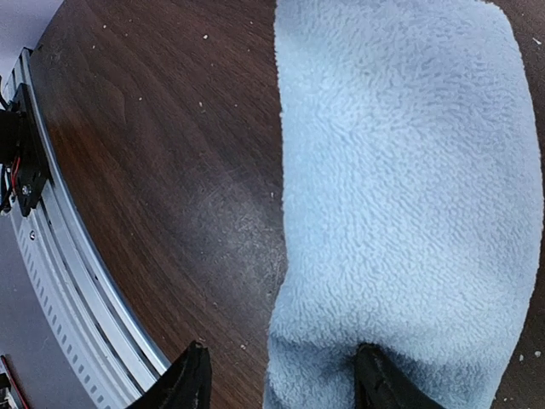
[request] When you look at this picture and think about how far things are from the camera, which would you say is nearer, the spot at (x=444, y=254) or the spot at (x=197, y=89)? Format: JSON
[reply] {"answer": "spot at (x=444, y=254)"}
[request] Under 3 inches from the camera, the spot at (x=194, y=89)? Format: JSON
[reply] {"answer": false}
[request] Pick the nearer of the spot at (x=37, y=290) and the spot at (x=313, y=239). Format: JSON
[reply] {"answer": "spot at (x=313, y=239)"}
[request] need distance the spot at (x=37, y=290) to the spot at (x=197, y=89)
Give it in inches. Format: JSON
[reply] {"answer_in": 10.6}
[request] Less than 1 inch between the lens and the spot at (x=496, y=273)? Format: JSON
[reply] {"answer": false}
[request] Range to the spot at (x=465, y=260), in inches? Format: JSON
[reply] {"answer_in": 2.5}
